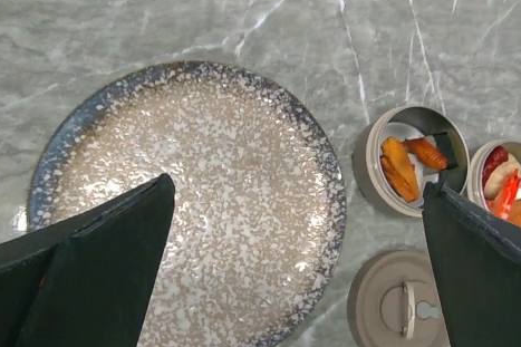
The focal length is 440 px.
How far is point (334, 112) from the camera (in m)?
0.478
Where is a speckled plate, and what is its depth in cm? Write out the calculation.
Pixel: (252, 251)
Endpoints: (108, 86), (290, 331)
Apparent size = sqrt((290 - 108)**2 + (331 - 86)**2) = 305 px
Actual size ~ 27.0 cm
Depth = focal length * actual size / apparent size = 440 * 27.0 / 305 = 39.0 cm
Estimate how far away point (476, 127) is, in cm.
54.4
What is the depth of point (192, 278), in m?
0.380
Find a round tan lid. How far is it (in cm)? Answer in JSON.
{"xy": [396, 324], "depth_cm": 42.7}
